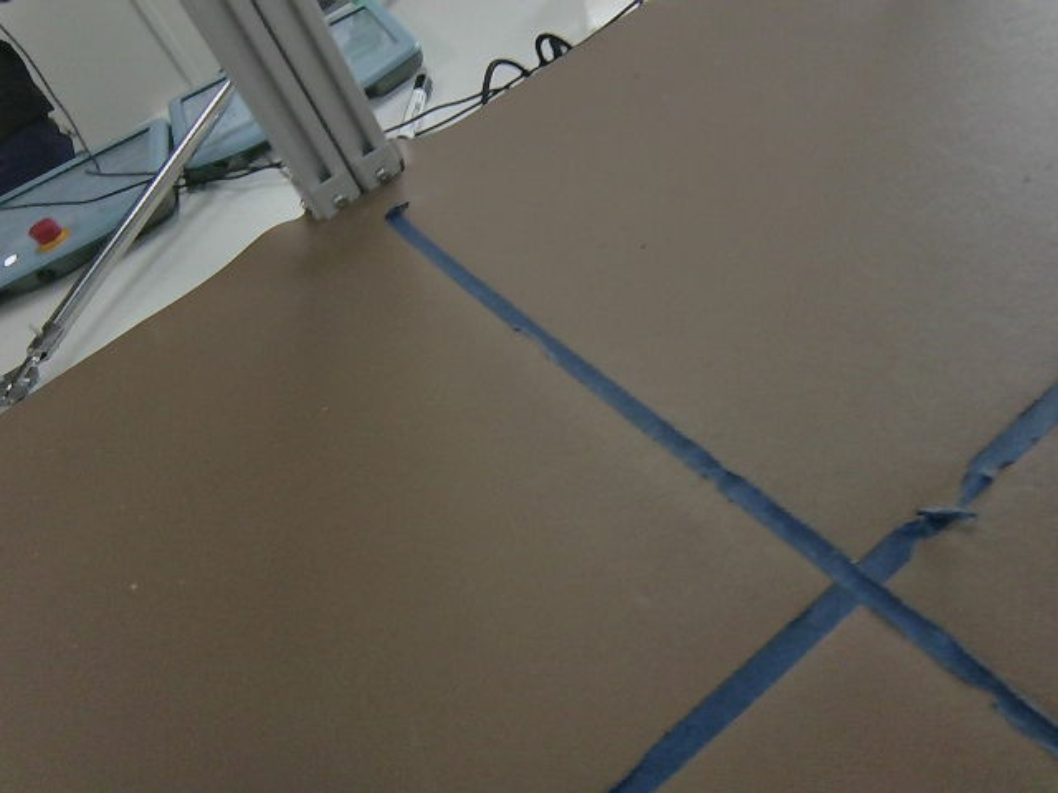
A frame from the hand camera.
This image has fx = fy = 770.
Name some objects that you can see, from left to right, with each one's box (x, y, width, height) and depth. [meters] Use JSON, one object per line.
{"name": "aluminum extrusion post", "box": [182, 0, 221, 218], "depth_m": 0.412}
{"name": "blue tape strip", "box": [387, 205, 671, 550], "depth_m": 0.213}
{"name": "blue tape strip", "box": [612, 512, 350, 281], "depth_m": 0.223}
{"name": "blue tape strip", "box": [960, 383, 98, 124], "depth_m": 0.235}

